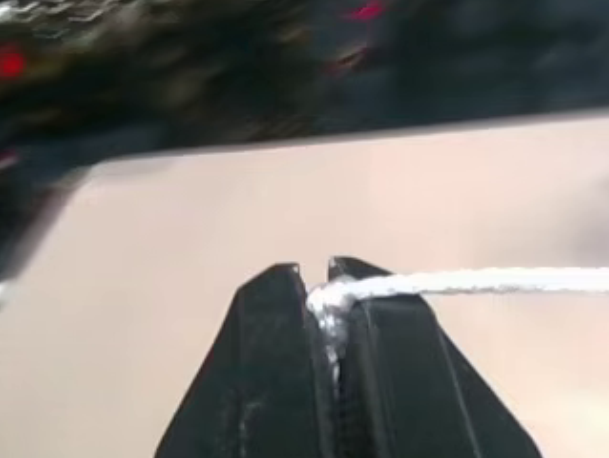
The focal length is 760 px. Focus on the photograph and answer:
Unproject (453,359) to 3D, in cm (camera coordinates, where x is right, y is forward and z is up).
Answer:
(1.5, 7.5, -1.3)

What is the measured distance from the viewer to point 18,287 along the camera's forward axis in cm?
42.7

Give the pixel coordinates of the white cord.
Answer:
[590, 283]

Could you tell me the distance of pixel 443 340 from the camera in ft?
0.26

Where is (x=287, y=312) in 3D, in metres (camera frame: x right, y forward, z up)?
(-0.002, 0.081, -0.009)

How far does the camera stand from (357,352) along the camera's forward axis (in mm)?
76

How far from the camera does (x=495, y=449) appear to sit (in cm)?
6.7

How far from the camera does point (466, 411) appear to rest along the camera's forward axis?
0.07 m

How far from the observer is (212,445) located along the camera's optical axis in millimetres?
66

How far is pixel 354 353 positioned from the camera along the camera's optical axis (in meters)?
0.08

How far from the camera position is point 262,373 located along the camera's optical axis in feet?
0.24

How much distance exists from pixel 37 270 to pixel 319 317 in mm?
394
